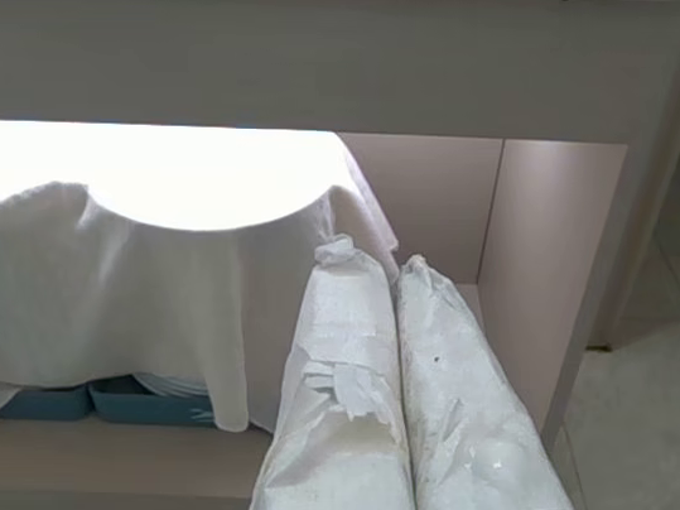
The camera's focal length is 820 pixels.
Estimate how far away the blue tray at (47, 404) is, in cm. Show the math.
True span ≈ 9.5 cm
Opposite edges: (1, 408), (91, 402)
Apparent span = √((91 − 1)² + (408 − 402)²) = 90 px
Distance from the camera = focal length × true span ÷ apparent span = 820 × 9.5 ÷ 90 = 86.6 cm
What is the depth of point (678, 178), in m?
1.97
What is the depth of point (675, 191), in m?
1.93
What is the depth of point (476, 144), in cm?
93.9
